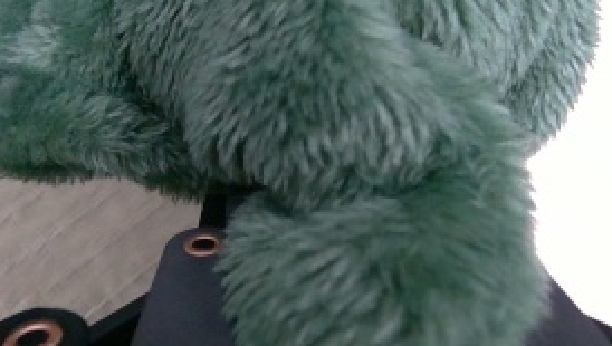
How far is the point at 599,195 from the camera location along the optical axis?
12.53 inches

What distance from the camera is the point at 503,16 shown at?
0.257 feet

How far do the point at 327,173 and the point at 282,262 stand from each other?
1.4 centimetres

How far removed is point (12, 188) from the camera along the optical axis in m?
0.272

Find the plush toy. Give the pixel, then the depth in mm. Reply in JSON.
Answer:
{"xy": [304, 94], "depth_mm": 69}

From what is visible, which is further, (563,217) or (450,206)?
(563,217)

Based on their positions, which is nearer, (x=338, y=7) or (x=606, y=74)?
(x=338, y=7)

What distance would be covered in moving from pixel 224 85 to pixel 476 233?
4.2 cm

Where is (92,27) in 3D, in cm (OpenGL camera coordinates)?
(-3.8, 2.6, -8.2)

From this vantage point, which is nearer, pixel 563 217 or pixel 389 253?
pixel 389 253

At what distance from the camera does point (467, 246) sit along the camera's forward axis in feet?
0.213

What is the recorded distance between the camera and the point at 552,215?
0.311 meters

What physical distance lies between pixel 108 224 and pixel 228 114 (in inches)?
8.87

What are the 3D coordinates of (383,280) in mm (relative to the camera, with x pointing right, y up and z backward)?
(10, -13, -63)

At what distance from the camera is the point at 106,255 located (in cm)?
26.7

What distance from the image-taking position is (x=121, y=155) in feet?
0.282

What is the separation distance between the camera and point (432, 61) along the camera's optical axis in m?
0.073
